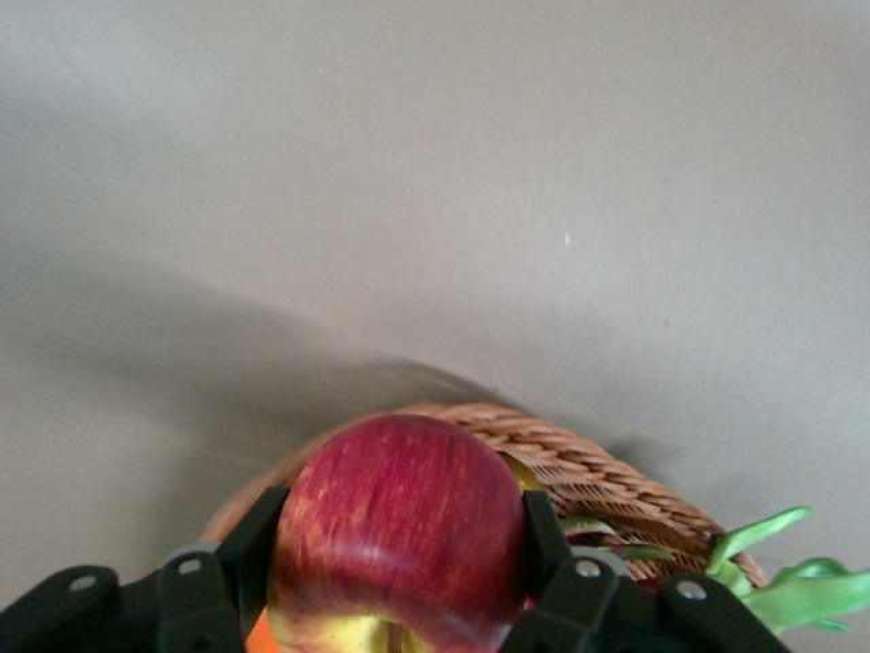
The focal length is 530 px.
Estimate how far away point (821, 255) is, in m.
0.324
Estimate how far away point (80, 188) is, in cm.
24.3
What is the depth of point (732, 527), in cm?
36.0
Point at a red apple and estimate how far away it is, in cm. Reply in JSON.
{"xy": [394, 524], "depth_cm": 12.0}
